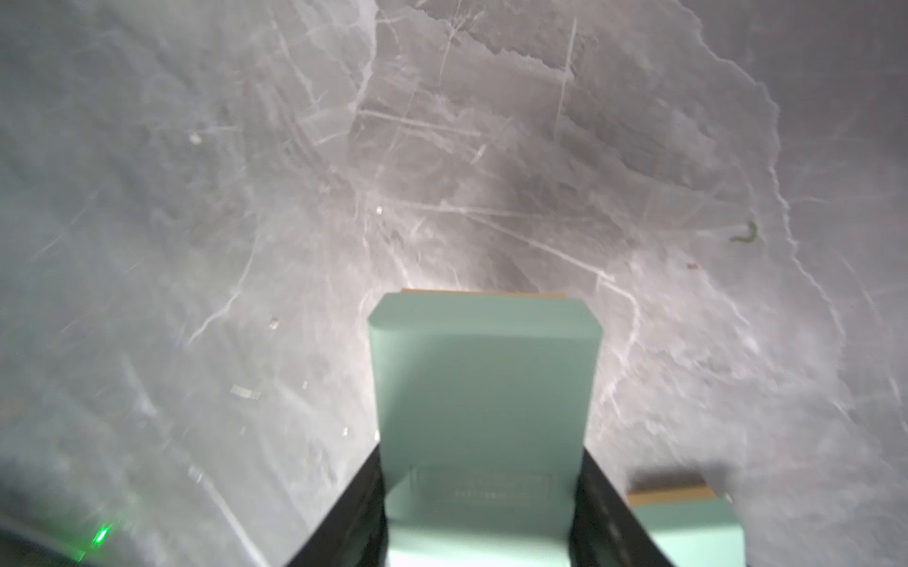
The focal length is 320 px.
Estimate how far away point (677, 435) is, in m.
0.184
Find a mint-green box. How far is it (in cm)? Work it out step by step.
Location: (483, 373)
Edge pixels: (378, 429), (586, 429)
Apparent size = 586 − 378 = 208 px
True size ≈ 5.0 cm
Distance from the camera = focal length × true size / apparent size = 320 × 5.0 / 208 = 7.7 cm
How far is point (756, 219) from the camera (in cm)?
15.9
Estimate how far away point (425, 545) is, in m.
0.087
